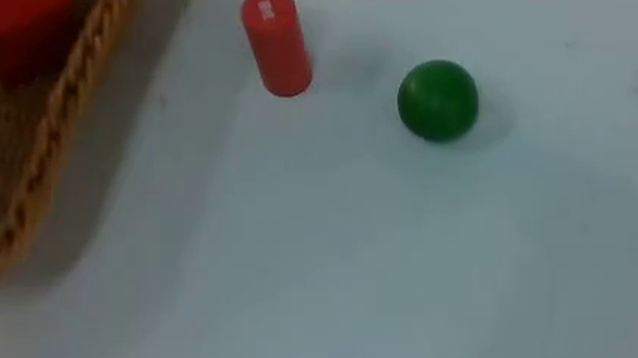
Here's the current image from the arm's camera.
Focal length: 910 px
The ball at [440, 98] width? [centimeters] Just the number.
4.4
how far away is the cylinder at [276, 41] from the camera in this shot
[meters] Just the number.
0.492
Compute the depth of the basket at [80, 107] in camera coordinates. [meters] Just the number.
0.468
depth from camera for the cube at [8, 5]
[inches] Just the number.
19.3
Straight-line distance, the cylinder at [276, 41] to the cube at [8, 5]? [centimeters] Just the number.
14.2
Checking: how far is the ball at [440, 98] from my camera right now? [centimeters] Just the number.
49.1
